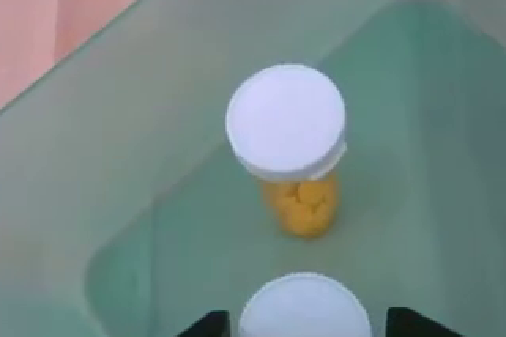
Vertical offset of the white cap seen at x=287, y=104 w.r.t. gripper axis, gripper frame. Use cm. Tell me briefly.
4.6 centimetres up relative to the gripper axis.
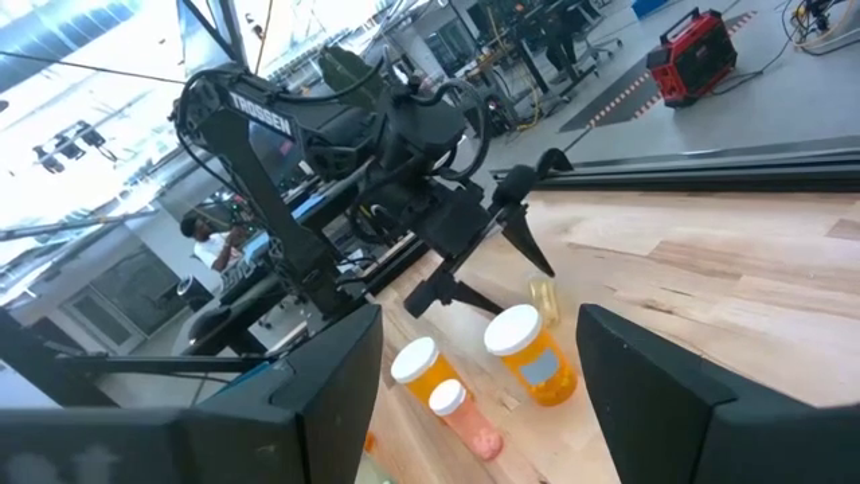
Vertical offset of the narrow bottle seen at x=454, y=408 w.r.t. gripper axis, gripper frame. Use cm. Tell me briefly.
15.6 centimetres down relative to the gripper axis.
